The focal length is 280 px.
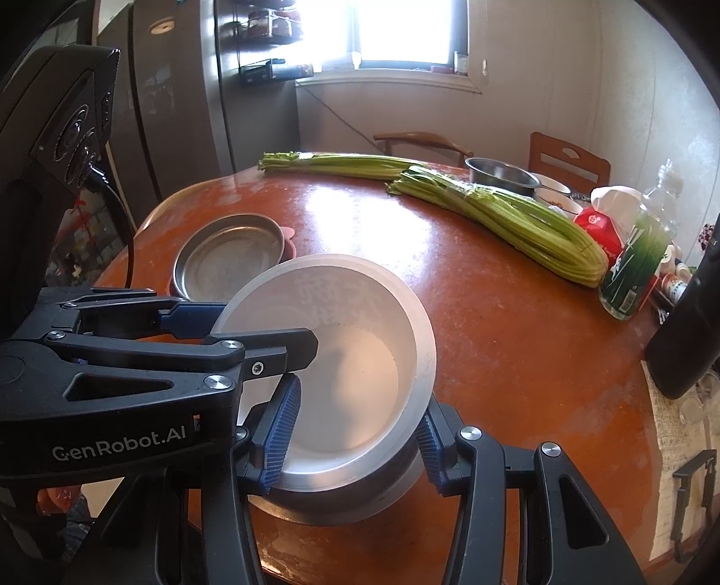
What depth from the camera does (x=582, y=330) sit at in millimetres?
247

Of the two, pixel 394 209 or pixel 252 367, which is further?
pixel 394 209

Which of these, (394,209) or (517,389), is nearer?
(517,389)

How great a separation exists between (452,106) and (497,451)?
141.5 centimetres

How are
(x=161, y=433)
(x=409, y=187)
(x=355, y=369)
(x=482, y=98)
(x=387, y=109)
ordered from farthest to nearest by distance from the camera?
1. (x=387, y=109)
2. (x=482, y=98)
3. (x=409, y=187)
4. (x=355, y=369)
5. (x=161, y=433)

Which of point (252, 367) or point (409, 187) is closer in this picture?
point (252, 367)

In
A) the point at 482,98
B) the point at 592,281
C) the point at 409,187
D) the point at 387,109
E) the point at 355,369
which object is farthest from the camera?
the point at 387,109

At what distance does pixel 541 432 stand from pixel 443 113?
135.8cm

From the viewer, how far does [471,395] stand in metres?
0.21

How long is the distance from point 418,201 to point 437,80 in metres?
1.01

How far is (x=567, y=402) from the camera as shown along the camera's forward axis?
18.9 centimetres

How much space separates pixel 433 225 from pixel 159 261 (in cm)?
43.7

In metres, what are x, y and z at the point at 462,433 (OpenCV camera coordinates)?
(0.033, 0.039, 0.075)

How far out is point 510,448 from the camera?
69mm

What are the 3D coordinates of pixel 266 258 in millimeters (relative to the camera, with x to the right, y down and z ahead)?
(-101, -55, 301)

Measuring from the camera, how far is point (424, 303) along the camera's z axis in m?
0.28

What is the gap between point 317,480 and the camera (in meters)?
0.08

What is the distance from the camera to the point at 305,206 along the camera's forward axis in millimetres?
454

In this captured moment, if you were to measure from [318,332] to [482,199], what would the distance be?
35.0 cm

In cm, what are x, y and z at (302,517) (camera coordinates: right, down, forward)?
(-2.8, 10.9, 11.2)

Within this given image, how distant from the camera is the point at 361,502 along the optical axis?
11.9 centimetres

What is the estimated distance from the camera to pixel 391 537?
0.13 metres

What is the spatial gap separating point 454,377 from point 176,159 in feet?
4.05
